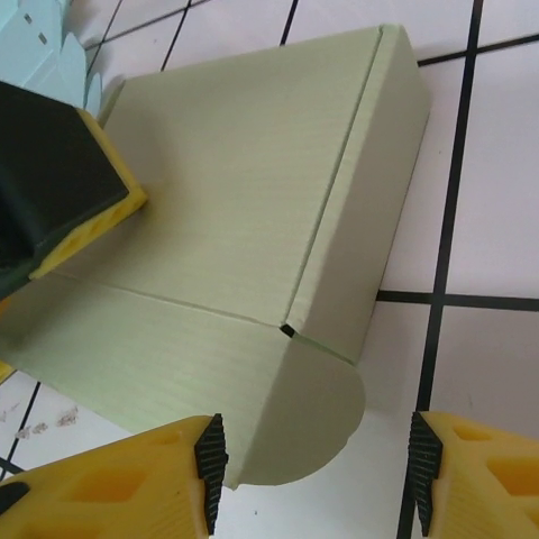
Operator: In which direction and by how much should the end effector translate sideways to align with the green box at (229, 201)? Report lengths in centimetres. Tell me briefly.
Robot: My estimate is 2.8 centimeters to the left.
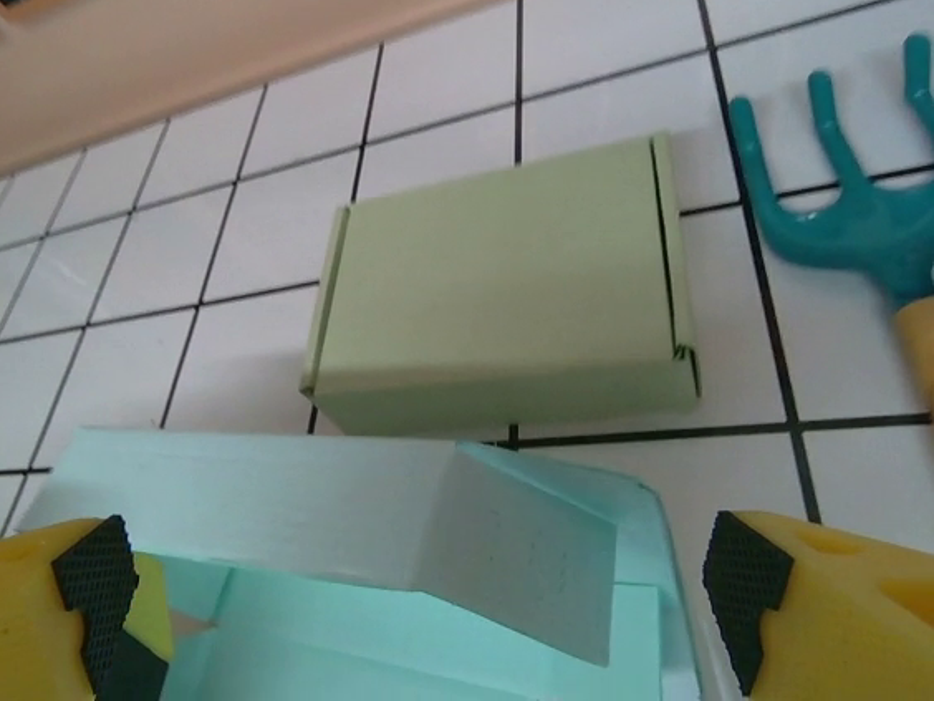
Operator: In which direction and by how much should the end effector translate sideways to align with the small teal rake? Report lengths in centimetres. Tell me briefly.
Robot: My estimate is 17.1 centimeters to the right.
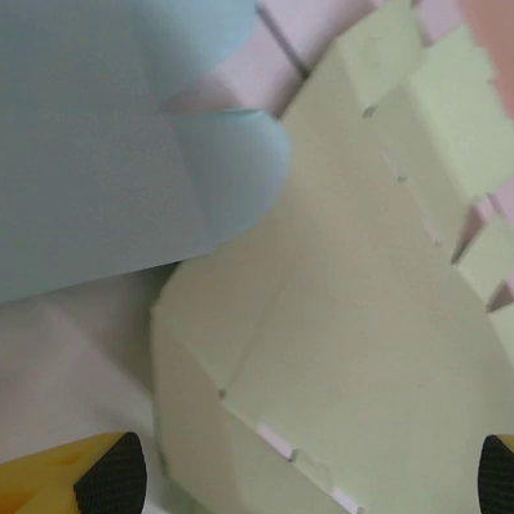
Operator: In which direction and by how much should the end effector translate sideways to align with the pale blue sheet at (34, 127)? Report lengths in centimetres. Tell me briefly.
Robot: My estimate is 6.4 centimeters to the left.
